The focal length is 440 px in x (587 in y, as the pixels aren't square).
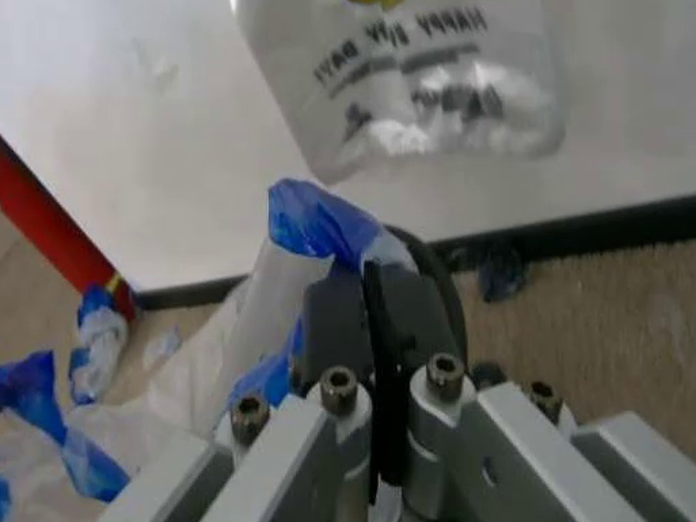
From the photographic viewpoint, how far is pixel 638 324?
0.529 m

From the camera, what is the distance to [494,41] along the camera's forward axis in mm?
407

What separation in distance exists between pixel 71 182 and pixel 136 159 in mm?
201

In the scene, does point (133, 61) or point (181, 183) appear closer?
point (133, 61)

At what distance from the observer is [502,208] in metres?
0.598

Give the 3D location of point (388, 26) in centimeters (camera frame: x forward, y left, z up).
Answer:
(46.9, -4.2, 18.6)

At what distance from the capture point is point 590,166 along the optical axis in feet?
1.740

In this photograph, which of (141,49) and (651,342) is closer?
(651,342)

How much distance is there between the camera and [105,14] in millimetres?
573

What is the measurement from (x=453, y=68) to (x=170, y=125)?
1.431ft

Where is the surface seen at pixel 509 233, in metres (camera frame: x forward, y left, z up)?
(0.617, -0.218, 0.028)

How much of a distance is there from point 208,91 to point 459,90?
346 millimetres

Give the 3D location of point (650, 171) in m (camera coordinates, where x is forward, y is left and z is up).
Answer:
(0.516, -0.337, 0.075)

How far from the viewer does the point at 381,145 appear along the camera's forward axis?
0.569m

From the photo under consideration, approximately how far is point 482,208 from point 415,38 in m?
0.218

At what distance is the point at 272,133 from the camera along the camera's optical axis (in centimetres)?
62.2

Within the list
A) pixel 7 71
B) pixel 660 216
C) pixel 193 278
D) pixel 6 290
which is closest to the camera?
pixel 660 216

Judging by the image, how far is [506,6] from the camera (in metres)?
0.376

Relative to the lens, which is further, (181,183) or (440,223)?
(181,183)

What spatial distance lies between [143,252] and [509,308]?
2.346ft

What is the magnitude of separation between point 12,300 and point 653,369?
1.978m

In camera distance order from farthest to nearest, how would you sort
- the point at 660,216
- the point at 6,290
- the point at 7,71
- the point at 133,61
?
the point at 6,290 → the point at 7,71 → the point at 133,61 → the point at 660,216

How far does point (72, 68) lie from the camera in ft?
2.108
